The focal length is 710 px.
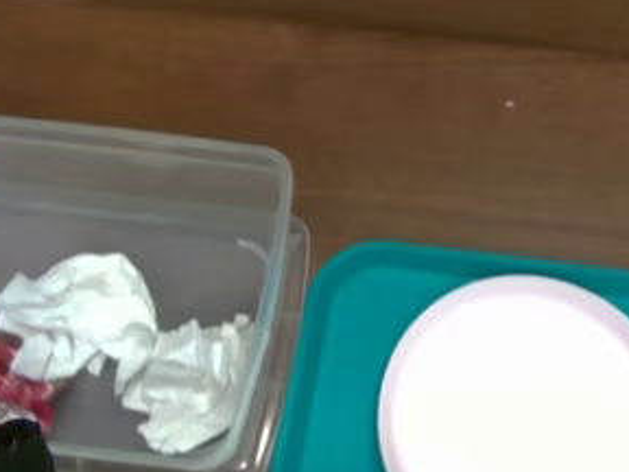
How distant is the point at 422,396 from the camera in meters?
0.45

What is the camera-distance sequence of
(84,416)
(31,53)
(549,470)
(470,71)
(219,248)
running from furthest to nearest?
(31,53)
(470,71)
(219,248)
(84,416)
(549,470)

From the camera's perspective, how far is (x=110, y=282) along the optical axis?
477 millimetres

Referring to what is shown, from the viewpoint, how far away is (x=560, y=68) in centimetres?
56.4

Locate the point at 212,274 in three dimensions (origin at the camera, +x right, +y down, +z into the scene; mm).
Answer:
(-69, 26, 507)

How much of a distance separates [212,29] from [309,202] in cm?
19.0

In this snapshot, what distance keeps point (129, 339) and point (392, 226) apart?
0.19 meters

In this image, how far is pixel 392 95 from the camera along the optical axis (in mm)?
567

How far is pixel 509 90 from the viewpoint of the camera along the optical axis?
1.832 ft

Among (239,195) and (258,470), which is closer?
(258,470)

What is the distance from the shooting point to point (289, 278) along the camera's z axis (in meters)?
0.49

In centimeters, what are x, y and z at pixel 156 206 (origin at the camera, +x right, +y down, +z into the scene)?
(-11.0, -2.1, 51.8)

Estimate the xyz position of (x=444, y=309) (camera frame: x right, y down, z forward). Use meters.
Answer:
(0.086, 0.048, 0.459)

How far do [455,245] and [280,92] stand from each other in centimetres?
19.2

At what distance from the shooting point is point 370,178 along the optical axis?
535 mm

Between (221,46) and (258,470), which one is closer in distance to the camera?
(258,470)

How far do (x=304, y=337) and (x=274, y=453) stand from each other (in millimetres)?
73

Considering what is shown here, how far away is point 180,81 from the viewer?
1.939ft

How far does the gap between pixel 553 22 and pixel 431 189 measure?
0.577ft

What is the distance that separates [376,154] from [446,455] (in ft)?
0.75

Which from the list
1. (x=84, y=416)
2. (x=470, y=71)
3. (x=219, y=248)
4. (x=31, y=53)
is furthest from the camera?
(x=31, y=53)

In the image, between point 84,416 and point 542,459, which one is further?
point 84,416

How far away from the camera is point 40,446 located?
0.328ft
